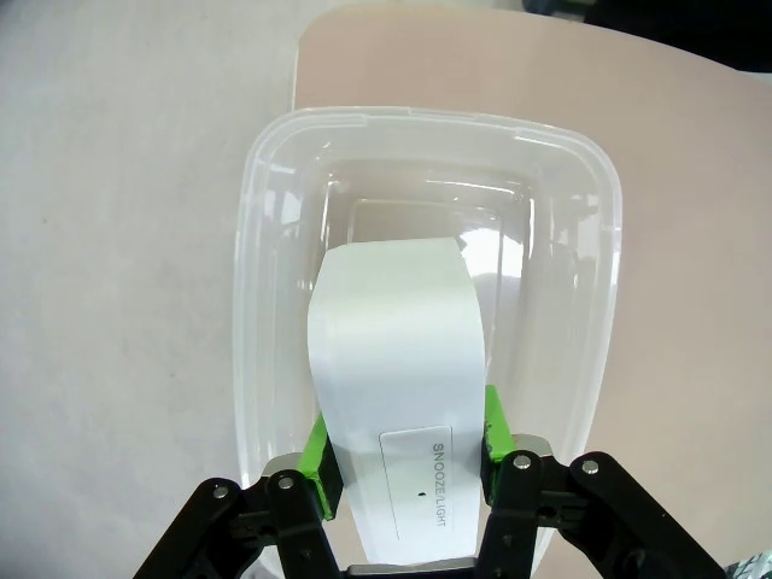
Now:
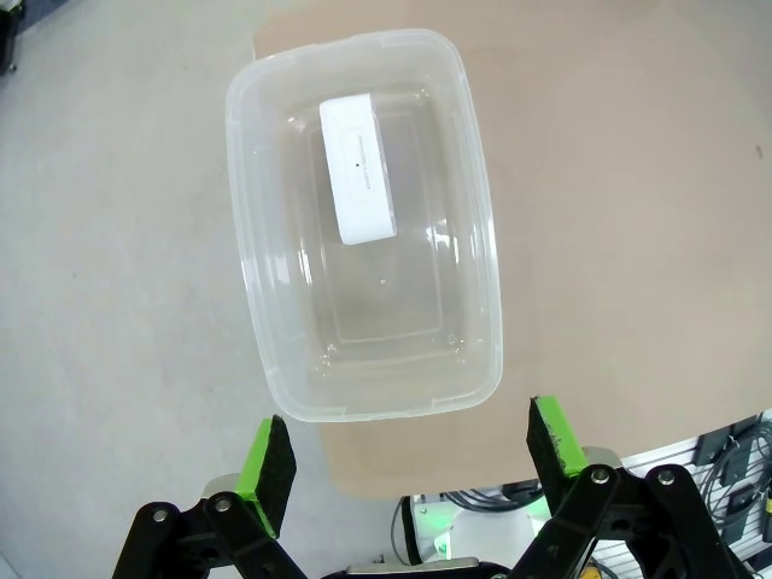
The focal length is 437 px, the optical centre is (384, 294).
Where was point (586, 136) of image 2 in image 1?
[691, 289]
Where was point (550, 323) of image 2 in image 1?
hidden
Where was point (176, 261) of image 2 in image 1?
[159, 229]
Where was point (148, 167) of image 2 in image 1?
[148, 119]
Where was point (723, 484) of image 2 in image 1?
out of view
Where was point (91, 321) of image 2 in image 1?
[59, 271]
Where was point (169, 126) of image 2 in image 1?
[179, 79]
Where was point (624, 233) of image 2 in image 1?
[689, 402]
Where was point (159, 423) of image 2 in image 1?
[113, 392]
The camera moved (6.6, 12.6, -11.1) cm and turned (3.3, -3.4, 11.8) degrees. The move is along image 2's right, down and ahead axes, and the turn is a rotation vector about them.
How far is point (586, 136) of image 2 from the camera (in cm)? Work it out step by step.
Same point in image 1: (691, 289)
Lens distortion: too large to triangulate
Depth by eye ≈ 41.4 cm
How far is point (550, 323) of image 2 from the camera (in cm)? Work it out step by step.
Same point in image 1: hidden, so can't triangulate
Depth by eye ≈ 45.0 cm
